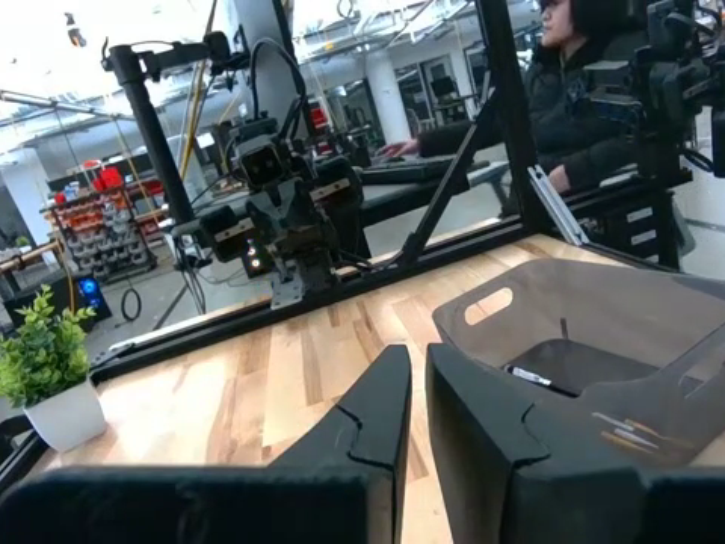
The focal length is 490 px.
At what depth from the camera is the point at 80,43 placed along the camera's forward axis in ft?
13.88

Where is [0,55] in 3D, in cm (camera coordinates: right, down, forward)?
(-303.8, -182.1, 414.6)

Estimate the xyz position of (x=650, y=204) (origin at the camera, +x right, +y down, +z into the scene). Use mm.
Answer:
(482, -112, 804)

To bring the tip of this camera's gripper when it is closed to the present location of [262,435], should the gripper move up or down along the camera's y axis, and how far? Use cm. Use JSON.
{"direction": "down", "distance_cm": 14.1}

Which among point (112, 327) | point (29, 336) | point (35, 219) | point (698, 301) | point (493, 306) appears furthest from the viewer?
point (35, 219)

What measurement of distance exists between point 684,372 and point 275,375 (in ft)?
1.46

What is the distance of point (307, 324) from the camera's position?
2.408 ft

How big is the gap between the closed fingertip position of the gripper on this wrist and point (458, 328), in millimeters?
301

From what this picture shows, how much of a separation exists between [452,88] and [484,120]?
155.69 inches

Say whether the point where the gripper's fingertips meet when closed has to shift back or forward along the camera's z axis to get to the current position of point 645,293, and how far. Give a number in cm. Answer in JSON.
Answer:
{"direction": "forward", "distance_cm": 25.5}

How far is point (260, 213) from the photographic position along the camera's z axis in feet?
1.93

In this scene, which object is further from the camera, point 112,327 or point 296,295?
point 112,327

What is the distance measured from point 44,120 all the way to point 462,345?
5.15 meters

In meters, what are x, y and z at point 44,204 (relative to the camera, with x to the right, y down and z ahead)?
(-2.897, -0.612, 4.486)

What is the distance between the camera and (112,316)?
4.12 m

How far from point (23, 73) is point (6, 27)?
1.148ft

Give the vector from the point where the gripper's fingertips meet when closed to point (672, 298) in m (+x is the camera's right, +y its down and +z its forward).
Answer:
(0.211, -0.001, 0.235)

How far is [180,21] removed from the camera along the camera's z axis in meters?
4.18

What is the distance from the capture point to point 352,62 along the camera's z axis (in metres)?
4.28

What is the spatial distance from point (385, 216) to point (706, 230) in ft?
8.38

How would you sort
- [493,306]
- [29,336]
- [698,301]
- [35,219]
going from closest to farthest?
[698,301] → [493,306] → [29,336] → [35,219]

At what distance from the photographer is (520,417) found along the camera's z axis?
0.228 feet

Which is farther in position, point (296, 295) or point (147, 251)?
point (147, 251)

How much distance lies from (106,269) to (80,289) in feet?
1.47

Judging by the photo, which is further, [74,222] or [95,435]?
[74,222]

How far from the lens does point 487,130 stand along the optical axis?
78.5 cm

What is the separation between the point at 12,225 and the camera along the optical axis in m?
4.42
